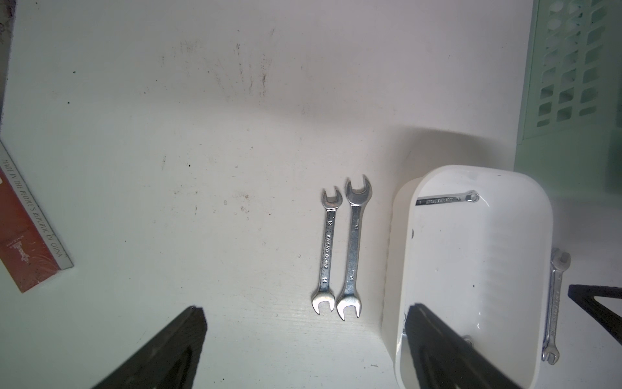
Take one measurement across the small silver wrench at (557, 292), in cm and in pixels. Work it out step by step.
Physical size ≈ 15.0 cm
Opposite edges: (551, 364), (561, 251)
Size in the image = sqrt((561 - 551)^2 + (364 - 251)^2) = 113 px
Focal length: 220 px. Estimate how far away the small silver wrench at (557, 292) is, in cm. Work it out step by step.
Distance from the camera = focal length * physical size / size in the image = 220 * 15.0 / 113 = 29.2 cm
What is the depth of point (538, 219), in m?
0.243
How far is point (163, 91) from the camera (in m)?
0.272
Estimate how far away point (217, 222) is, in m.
0.276
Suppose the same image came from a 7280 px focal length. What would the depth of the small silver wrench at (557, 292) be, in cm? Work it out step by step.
Distance from the camera = focal length * physical size / size in the image = 7280 * 15.0 / 113 = 966.4 cm
